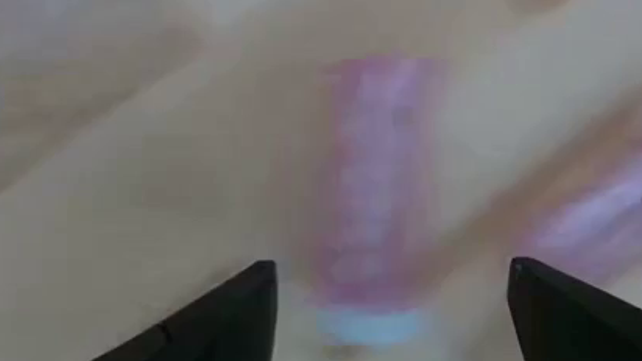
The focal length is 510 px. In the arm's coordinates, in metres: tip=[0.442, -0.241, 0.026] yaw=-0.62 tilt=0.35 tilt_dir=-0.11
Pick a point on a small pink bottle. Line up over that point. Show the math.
Small pink bottle: pixel (370, 313)
Going straight down, the gripper lands at: (357, 252)
Offset right in the picture ≈ 0.004 m
Offset up in the picture ≈ -0.018 m
Picture right, in the arm's axes = (cos(yaw), sin(yaw)) = (cos(-0.62), sin(-0.62)) = (0.814, -0.581)
Picture up, in the arm's axes = (-sin(yaw), cos(yaw)) = (0.581, 0.814)
Move = offset right · picture right + offset up · picture up = 0.004 · (0.814, -0.581) + (-0.018) · (0.581, 0.814) = (-0.007, -0.017) m
New position = tip + move = (0.442, -0.241) + (-0.007, -0.017) = (0.435, -0.258) m
Length of the move = √((-0.007)² + (-0.017)²) = 0.018 m
Lined up already (within 0.02 m)? 0.018 < 0.02, so yes
